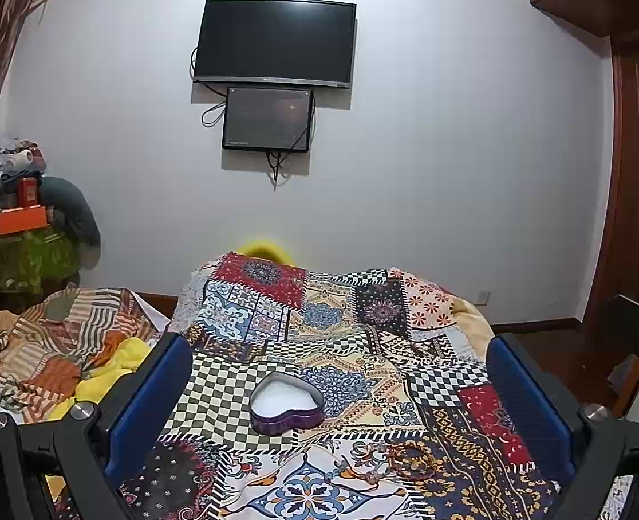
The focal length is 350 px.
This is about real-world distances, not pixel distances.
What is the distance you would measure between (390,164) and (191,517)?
5.265 feet

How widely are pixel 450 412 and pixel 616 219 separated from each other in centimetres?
200.7

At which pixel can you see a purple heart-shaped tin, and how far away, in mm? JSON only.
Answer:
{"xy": [285, 403], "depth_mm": 455}

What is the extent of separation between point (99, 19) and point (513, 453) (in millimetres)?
2314

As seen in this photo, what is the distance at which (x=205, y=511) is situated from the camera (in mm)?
270

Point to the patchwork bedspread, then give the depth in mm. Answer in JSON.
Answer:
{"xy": [315, 503], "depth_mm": 272}

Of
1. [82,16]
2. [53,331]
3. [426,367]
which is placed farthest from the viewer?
[82,16]

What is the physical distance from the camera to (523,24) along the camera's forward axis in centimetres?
142.7

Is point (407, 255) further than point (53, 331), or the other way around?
point (407, 255)

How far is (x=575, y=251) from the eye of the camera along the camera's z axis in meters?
1.825

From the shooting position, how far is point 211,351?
586mm

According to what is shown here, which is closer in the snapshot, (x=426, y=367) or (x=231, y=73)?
(x=426, y=367)

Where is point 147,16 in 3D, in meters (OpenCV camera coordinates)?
(-0.911, -1.216, 1.327)

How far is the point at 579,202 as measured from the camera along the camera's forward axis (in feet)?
5.684

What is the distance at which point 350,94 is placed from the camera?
1518 mm

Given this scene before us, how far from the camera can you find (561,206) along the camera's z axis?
1732 mm

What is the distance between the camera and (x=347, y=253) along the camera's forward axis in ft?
5.699

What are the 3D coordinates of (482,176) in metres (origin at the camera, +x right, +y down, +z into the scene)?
(0.851, -0.426, 1.661)

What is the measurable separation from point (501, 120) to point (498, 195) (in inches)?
16.01
